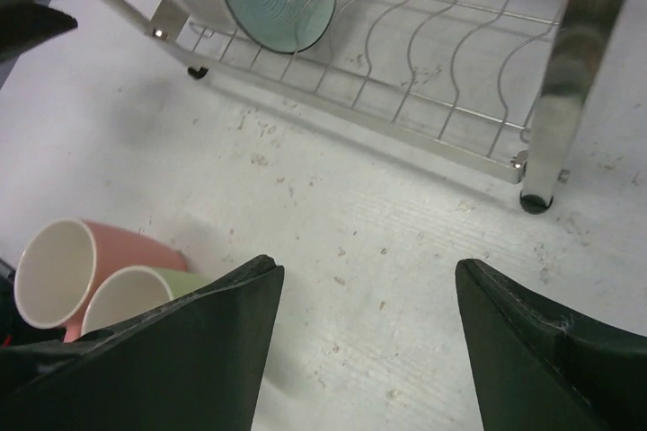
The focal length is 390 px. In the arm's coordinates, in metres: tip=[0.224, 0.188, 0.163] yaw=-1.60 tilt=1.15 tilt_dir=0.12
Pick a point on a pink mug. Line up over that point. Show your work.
Pink mug: at (79, 250)
Going straight down, the gripper lands at: (437, 288)
Offset right in the image ≈ -0.290 m
Offset up in the image ≈ 0.033 m
Image right, in the arm's axes = (cos(yaw), sin(yaw)) = (cos(-1.60), sin(-1.60)) = (-0.029, -1.000)
Image up, in the arm's axes = (-sin(yaw), cos(yaw)) = (1.000, -0.029)
Move = offset right * image right + offset up * image up = -0.290 * (-0.029, -1.000) + 0.033 * (1.000, -0.029) = (0.041, 0.289) m
Target = tip + move = (0.224, 0.188) + (0.041, 0.289) = (0.265, 0.477) m
Distance to move = sqrt(0.041^2 + 0.289^2) = 0.292 m
Lined up to begin with (within 0.02 m)? 0.292 >= 0.02, so no
